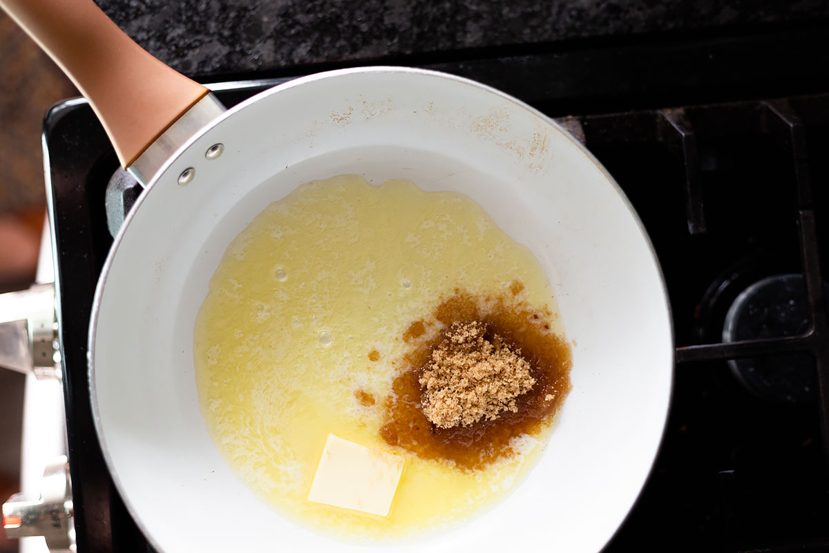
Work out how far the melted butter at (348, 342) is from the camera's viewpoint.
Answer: It's about 0.405 m away.
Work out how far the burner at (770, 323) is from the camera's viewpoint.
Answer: It's about 0.403 m away.
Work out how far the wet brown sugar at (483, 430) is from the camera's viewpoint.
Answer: It's about 0.405 m away.
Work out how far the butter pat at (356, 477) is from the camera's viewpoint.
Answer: It's about 0.398 m away.
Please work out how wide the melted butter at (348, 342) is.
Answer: Maybe 0.177 m.
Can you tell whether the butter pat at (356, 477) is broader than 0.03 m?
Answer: Yes.
